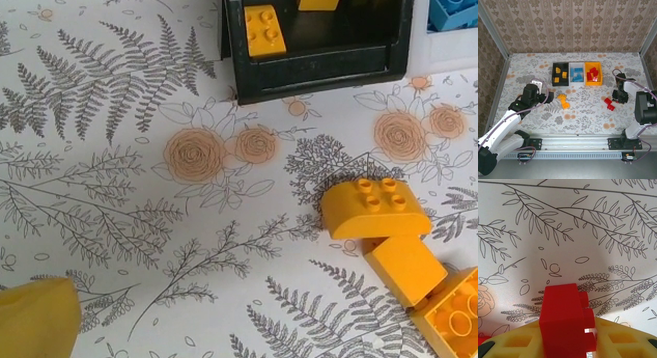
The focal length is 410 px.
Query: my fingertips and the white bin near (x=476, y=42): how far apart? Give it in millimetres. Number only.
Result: 266
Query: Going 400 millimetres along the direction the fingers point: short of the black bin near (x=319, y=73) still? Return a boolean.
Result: False
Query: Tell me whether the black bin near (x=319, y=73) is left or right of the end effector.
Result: right
